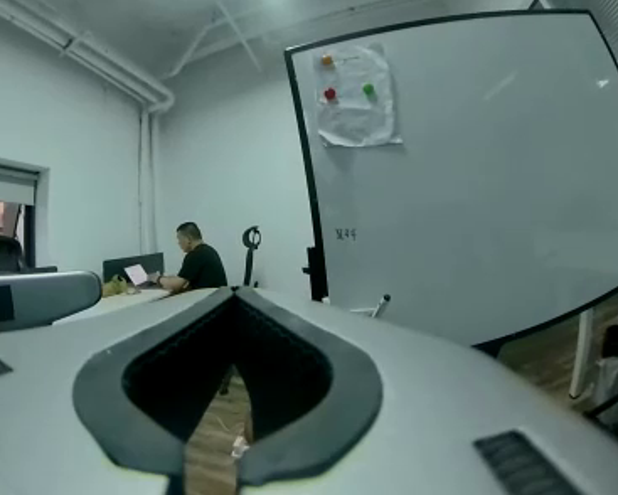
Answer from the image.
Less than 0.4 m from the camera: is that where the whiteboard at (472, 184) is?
No.
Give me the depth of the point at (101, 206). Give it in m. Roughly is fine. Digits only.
1.9
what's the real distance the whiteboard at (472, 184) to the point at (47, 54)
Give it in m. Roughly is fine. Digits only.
3.0
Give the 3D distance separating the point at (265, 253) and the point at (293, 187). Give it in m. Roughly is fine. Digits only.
0.7
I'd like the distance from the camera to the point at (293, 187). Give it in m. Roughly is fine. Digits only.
2.5
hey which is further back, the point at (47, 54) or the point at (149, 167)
point at (149, 167)
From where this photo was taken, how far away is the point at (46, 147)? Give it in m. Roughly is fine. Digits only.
1.2
